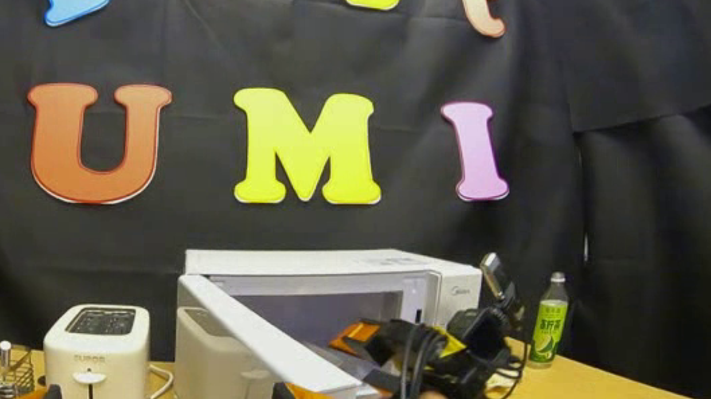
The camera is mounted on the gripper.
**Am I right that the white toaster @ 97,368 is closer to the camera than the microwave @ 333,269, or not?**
yes

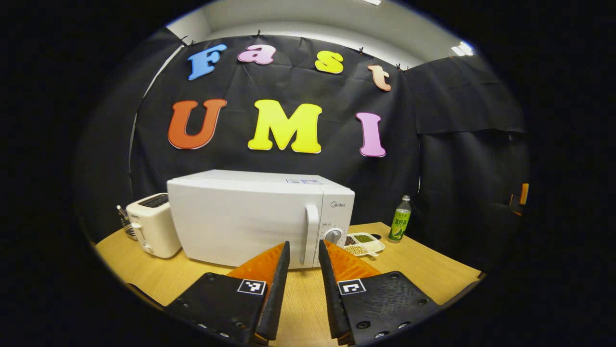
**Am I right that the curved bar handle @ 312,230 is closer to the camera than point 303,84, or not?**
yes

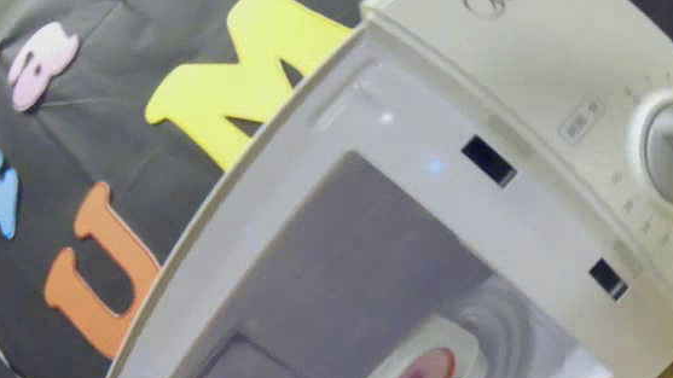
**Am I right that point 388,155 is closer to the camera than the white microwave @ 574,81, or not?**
no

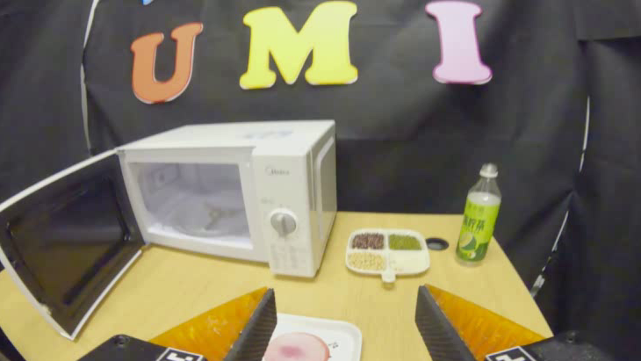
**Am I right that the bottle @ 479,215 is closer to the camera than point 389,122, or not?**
yes

